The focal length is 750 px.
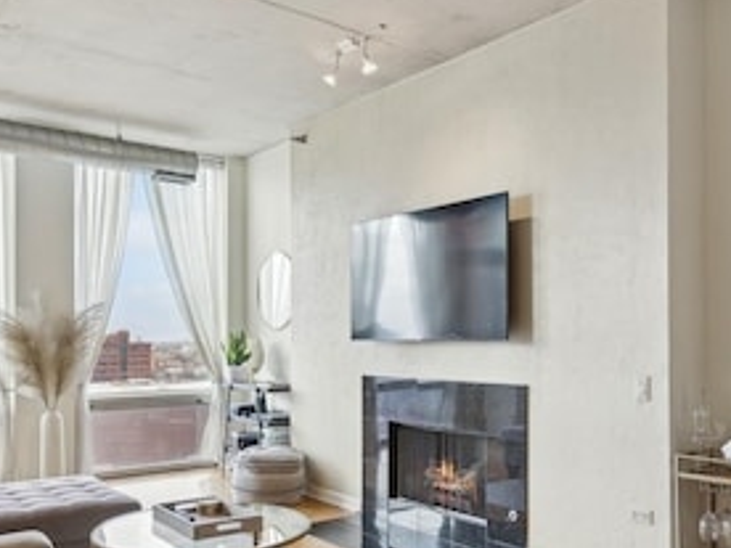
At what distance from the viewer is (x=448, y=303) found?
4393mm

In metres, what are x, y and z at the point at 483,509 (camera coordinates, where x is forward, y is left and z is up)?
(4.29, -0.70, -1.40)

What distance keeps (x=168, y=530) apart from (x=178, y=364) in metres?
3.81

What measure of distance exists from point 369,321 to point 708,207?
2.25 metres

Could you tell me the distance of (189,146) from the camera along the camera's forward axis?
21.8 feet

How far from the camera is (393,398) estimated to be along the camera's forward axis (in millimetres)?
4947

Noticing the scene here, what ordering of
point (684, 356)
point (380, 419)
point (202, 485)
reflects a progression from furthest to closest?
point (202, 485)
point (380, 419)
point (684, 356)

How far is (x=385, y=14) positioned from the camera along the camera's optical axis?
4.04m

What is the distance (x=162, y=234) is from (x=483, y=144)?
3.34 meters

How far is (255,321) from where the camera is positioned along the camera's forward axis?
6.83 metres

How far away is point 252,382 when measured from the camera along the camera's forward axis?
21.4 feet

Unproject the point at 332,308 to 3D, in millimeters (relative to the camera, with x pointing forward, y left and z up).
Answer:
(5589, 242, -274)

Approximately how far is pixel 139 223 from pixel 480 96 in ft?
11.4

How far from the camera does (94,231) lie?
6.22 metres

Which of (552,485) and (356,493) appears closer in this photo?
(552,485)

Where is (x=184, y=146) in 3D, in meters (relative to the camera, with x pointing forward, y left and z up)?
(6.62, 1.56, 1.07)

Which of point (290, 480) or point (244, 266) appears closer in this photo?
point (290, 480)

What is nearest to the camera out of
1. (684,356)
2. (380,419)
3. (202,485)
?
(684,356)

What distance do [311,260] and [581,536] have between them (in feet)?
9.66

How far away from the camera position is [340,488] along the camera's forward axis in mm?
5410

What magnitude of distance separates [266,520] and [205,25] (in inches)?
104

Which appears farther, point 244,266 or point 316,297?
point 244,266

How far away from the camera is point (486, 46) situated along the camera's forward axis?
4.40 meters
